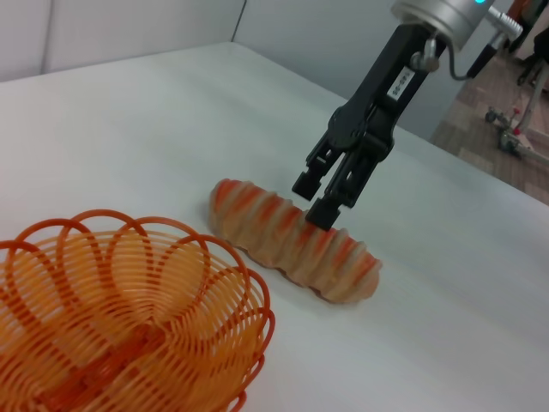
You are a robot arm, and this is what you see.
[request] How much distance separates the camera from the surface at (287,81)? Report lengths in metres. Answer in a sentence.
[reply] Measured from the camera, the surface at (287,81) is 0.759 metres away.
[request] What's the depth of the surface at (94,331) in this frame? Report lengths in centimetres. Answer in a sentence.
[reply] From the lens, the surface at (94,331) is about 27.0 centimetres away.
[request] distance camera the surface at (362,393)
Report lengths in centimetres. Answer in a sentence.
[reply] The surface at (362,393) lies at roughly 31.3 centimetres from the camera.
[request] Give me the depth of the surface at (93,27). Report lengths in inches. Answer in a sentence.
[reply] Relative to the camera, the surface at (93,27) sits at a depth of 20.8 inches.
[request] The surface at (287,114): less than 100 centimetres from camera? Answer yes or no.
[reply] yes
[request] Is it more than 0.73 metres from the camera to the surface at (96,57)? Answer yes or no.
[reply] no
